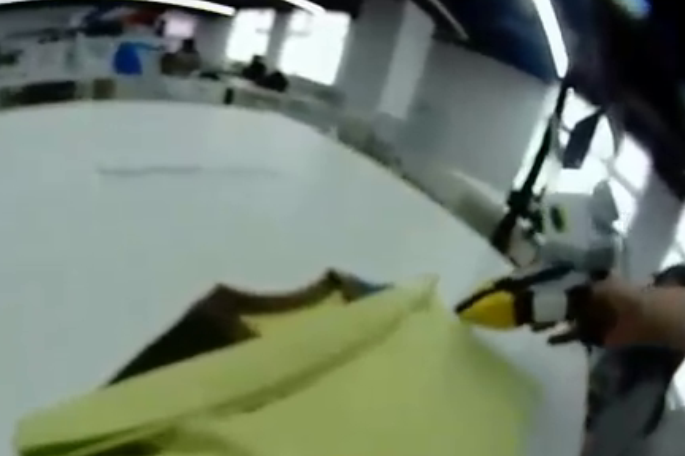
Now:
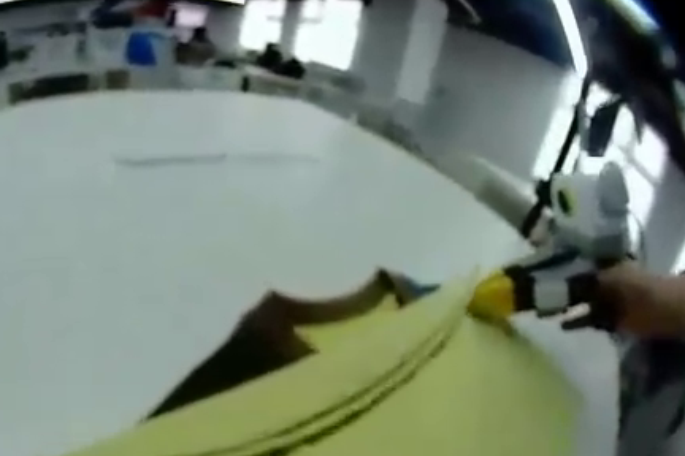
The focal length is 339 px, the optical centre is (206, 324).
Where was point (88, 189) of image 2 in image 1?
[70, 195]
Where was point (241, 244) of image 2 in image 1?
[206, 247]
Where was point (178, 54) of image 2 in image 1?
[164, 65]
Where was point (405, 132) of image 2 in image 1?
[385, 146]
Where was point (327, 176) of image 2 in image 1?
[295, 187]
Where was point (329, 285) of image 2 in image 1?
[283, 283]
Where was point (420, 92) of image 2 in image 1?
[403, 107]
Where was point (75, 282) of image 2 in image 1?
[56, 276]
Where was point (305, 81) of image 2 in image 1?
[287, 94]
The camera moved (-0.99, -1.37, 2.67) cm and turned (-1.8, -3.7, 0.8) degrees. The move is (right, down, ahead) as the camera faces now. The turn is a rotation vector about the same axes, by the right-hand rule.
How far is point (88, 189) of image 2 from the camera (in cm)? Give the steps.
Same point in image 1: (70, 195)
Lens distortion: too large to triangulate
Estimated depth ≈ 28.7 cm
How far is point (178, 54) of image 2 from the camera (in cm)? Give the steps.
Same point in image 1: (164, 65)
Lens distortion: too large to triangulate
Estimated depth ≈ 171.1 cm
